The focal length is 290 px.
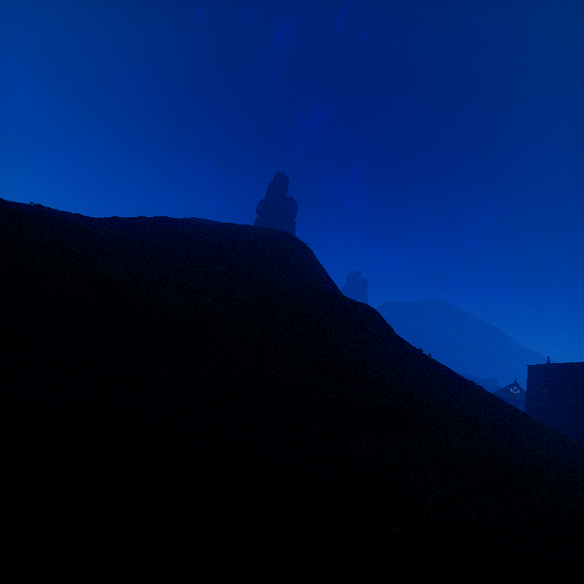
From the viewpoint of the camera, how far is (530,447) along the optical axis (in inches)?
901

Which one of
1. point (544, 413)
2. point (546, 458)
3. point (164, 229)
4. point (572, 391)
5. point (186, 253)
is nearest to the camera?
point (546, 458)

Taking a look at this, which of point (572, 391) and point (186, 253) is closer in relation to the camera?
point (186, 253)

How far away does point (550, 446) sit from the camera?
79.0ft

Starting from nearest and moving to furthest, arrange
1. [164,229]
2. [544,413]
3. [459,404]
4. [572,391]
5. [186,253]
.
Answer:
[459,404]
[186,253]
[164,229]
[572,391]
[544,413]

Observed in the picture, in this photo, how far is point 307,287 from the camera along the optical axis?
3081 cm

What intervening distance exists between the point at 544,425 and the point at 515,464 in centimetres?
1676

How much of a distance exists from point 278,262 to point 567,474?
31.7m

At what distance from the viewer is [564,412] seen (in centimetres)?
4053

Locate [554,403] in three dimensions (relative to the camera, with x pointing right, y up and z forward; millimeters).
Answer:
(38689, -16485, 43062)

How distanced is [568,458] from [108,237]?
4131 cm

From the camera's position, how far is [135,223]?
34.3m

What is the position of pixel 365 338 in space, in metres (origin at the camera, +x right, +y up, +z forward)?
(6.98, -4.38, 27.73)

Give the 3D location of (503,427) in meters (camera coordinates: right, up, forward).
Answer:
(17.51, -11.23, 24.20)

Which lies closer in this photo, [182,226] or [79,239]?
[79,239]

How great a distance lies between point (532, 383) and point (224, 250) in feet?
181

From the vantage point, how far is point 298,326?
22.6 m

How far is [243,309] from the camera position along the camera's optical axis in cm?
2239

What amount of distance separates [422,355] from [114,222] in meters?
38.1

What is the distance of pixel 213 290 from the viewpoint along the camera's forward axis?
25.0 m

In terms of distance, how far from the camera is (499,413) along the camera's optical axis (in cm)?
2797

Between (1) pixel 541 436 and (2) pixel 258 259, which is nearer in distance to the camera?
(1) pixel 541 436

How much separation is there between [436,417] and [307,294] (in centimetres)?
1460
